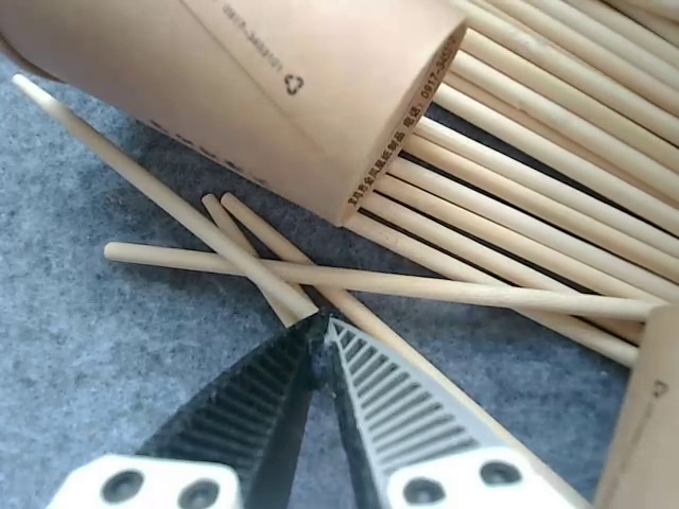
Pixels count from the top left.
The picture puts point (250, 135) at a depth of 9.5 centimeters.
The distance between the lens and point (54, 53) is 10.3 centimeters.
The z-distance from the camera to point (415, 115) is 13.0 centimeters.
